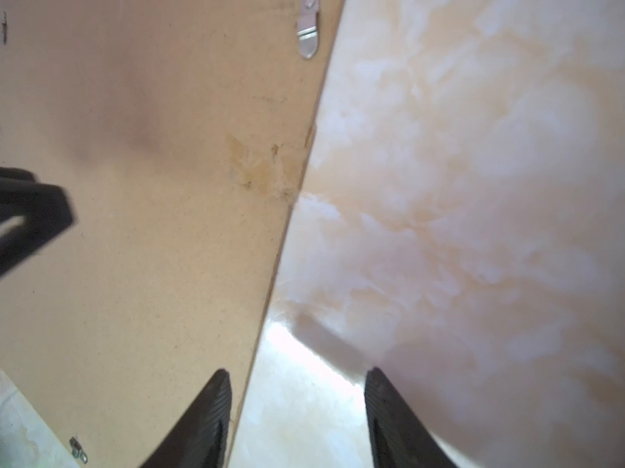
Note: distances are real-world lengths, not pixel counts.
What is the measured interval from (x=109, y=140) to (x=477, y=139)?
7.50 inches

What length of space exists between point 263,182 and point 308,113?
0.03 meters

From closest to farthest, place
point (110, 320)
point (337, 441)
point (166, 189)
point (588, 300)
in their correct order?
point (588, 300), point (337, 441), point (166, 189), point (110, 320)

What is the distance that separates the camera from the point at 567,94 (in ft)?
0.25

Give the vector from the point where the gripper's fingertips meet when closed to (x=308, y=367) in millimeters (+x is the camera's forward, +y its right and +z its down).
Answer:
(17, 5, 2)

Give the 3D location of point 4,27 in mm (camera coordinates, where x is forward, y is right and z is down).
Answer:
(198, -253, -159)

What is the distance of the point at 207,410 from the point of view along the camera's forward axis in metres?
0.07

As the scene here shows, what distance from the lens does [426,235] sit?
9.1 cm

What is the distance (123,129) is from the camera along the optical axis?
0.483ft

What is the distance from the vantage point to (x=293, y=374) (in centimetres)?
11.4

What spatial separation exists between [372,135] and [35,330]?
305mm

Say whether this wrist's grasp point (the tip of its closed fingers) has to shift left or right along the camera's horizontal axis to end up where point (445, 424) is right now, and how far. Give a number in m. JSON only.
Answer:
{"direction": "right", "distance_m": 0.052}

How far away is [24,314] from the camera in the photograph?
216mm

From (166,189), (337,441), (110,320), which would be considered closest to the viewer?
(337,441)

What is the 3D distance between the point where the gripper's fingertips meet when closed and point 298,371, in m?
0.02

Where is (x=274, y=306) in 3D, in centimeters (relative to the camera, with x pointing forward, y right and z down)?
(11.5, -1.8, 3.0)

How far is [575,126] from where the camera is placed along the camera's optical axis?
0.07 metres

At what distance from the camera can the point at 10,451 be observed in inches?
9.82

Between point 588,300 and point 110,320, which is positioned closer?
point 588,300

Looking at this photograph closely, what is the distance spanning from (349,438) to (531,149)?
4.47 inches

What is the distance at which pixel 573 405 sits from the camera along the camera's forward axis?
0.08 meters

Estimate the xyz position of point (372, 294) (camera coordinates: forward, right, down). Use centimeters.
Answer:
(9.9, 2.2, 2.1)

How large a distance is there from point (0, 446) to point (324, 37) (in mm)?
475

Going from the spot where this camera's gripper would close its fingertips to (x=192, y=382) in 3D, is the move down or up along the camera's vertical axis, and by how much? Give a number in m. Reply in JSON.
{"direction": "down", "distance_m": 0.025}

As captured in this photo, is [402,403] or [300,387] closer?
[402,403]

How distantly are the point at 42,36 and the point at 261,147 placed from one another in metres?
0.21
